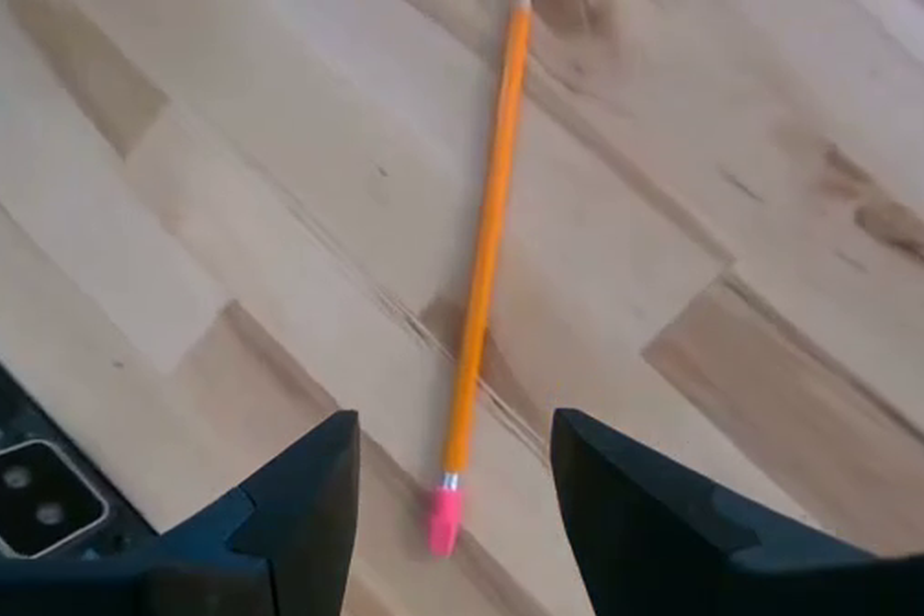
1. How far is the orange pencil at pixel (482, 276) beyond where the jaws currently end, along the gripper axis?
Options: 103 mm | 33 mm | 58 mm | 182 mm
103 mm
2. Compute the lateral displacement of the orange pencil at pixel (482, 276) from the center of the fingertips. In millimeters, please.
15 mm right
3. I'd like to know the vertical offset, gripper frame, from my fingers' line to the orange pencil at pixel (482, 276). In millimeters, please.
2 mm up
